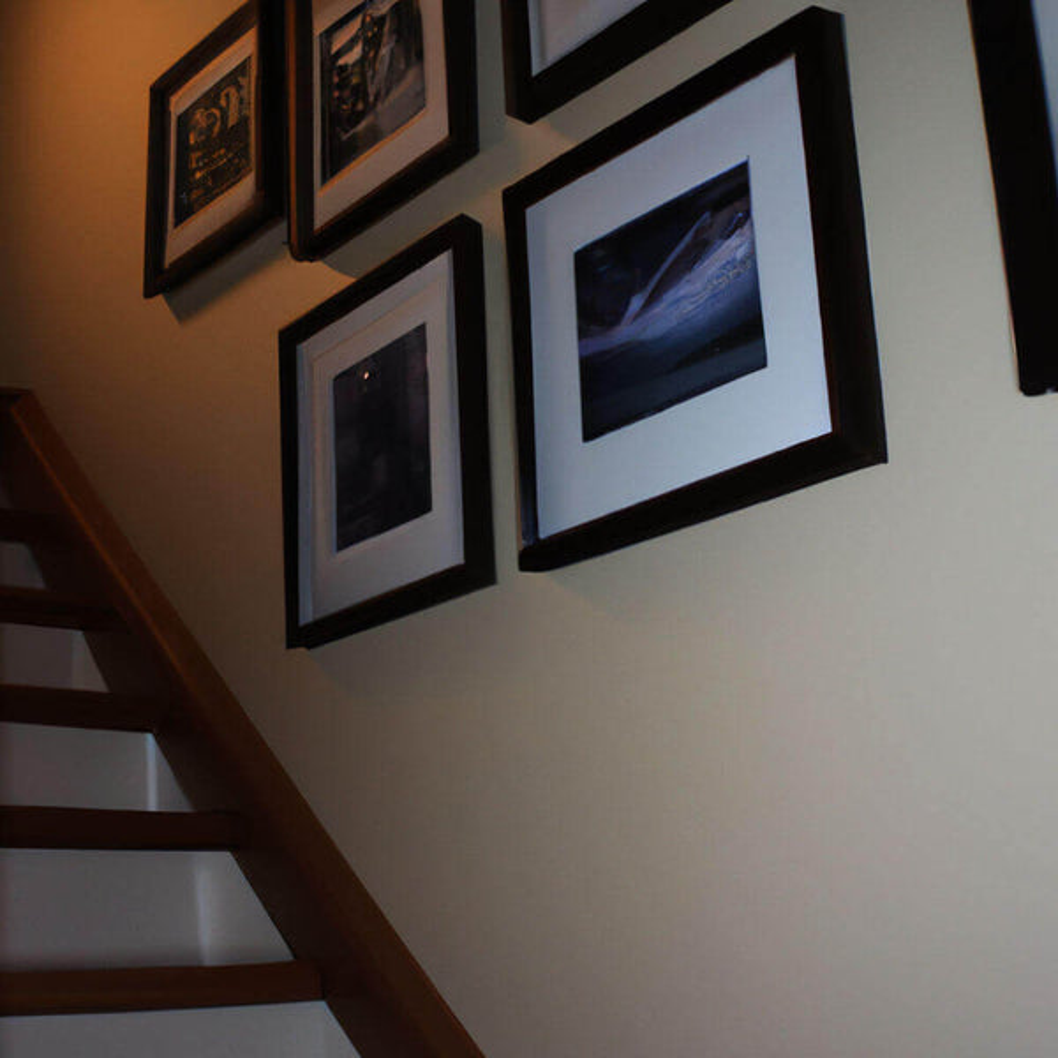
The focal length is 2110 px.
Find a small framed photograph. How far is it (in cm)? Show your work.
Location: (388, 443)
Endpoints: (357, 630), (424, 238)
Apparent size = √((424 − 357)² + (630 − 238)²) = 398 px
True size ≈ 56.7 cm
Depth = focal length × true size / apparent size = 2110 × 56.7 / 398 = 300.6 cm
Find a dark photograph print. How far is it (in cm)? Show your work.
Location: (669, 304)
Endpoints: (591, 438), (746, 163)
Apparent size = √((746 − 591)² + (438 − 163)²) = 316 px
True size ≈ 38.5 cm
Depth = focal length × true size / apparent size = 2110 × 38.5 / 316 = 257.1 cm
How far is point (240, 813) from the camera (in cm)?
321.8
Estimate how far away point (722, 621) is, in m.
2.470
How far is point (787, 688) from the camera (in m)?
2.380
